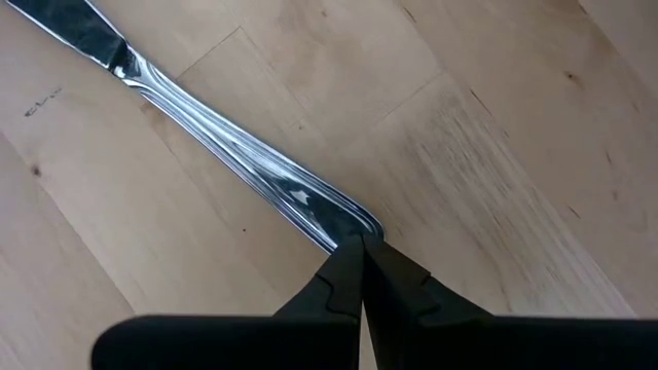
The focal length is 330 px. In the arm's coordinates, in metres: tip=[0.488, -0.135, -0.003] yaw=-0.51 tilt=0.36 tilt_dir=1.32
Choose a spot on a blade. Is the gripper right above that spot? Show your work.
Blade: at (69, 19)
Spot straight below the gripper: (362, 241)
Offset right in the picture ≈ -0.100 m
Offset up in the picture ≈ 0.076 m
Picture right, in the arm's axes = (cos(yaw), sin(yaw)) = (cos(-0.51), sin(-0.51)) = (0.873, -0.488)
Picture up, in the arm's axes = (-sin(yaw), cos(yaw)) = (0.488, 0.873)
Move = offset right × picture right + offset up × picture up = -0.100 × (0.873, -0.488) + 0.076 × (0.488, 0.873) = (-0.050, 0.115) m
New position = tip + move = (0.488, -0.135) + (-0.050, 0.115) = (0.438, -0.020) m
Length of the move = √((-0.050)² + 0.115²) = 0.125 m
Lined up (within 0.02 m)? 0.125 ≥ 0.02, so no
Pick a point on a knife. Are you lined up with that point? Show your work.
Knife: at (330, 217)
Spot straight below the gripper: (362, 241)
Offset right in the picture ≈ -0.010 m
Offset up in the picture ≈ 0.008 m
Picture right, in the arm's axes = (cos(yaw), sin(yaw)) = (cos(-0.51), sin(-0.51)) = (0.873, -0.488)
Picture up, in the arm's axes = (-sin(yaw), cos(yaw)) = (0.488, 0.873)
Move = offset right × picture right + offset up × picture up = -0.010 × (0.873, -0.488) + 0.008 × (0.488, 0.873) = (-0.005, 0.012) m
New position = tip + move = (0.488, -0.135) + (-0.005, 0.012) = (0.483, -0.123) m
Length of the move = √((-0.005)² + 0.012²) = 0.013 m
Lined up (within 0.02 m)? 0.013 < 0.02, so yes
